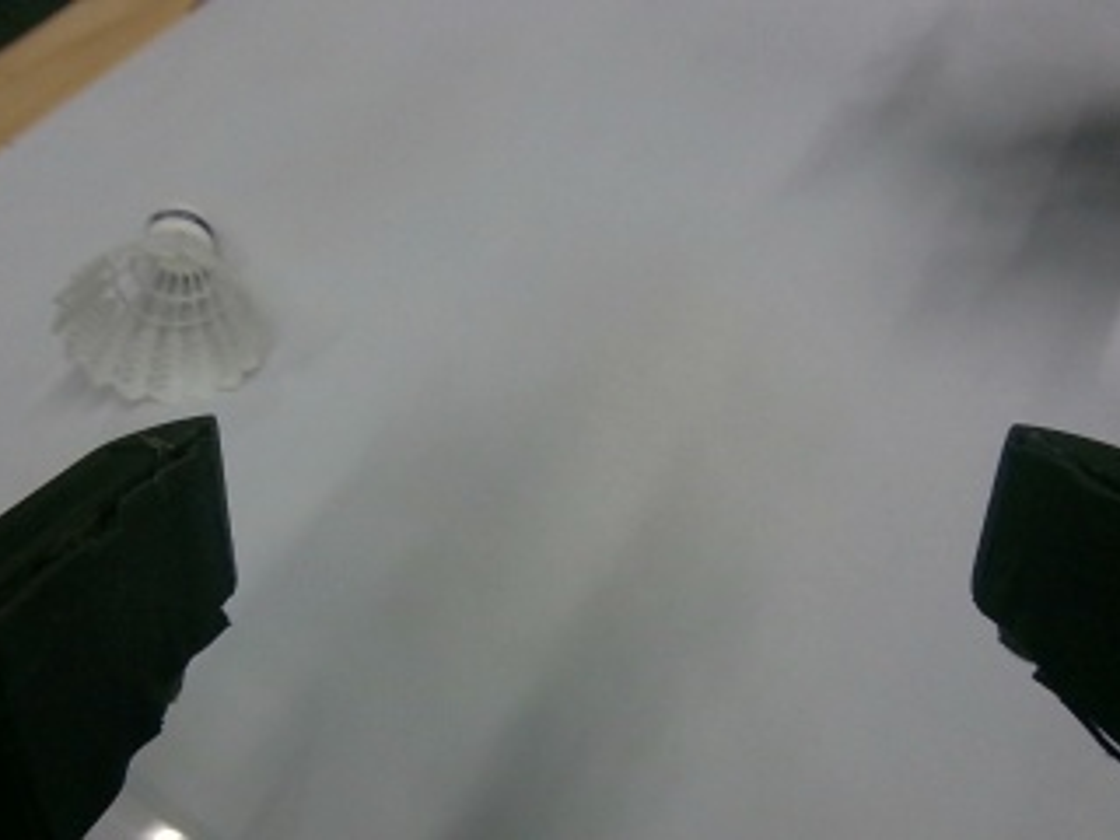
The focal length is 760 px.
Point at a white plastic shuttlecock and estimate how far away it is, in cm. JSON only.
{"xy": [159, 323], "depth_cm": 28.8}
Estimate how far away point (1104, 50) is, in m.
0.357
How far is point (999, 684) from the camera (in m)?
0.221
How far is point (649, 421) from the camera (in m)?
0.267
